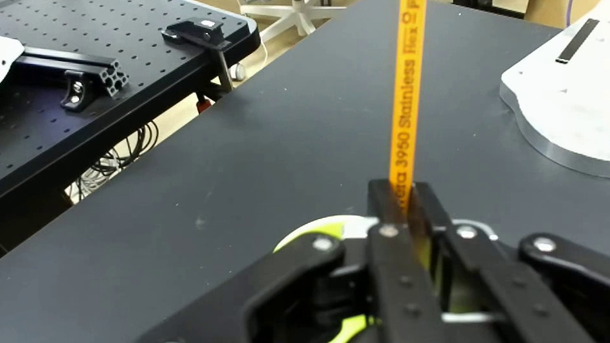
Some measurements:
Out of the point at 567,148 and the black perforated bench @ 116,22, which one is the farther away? the black perforated bench @ 116,22
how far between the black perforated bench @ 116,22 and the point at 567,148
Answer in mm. 576 millimetres
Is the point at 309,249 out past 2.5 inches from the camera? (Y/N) Y
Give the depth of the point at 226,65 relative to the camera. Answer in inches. 23.2 inches
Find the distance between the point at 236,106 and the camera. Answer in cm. 52.0 centimetres
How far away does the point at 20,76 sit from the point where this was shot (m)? 0.557 metres
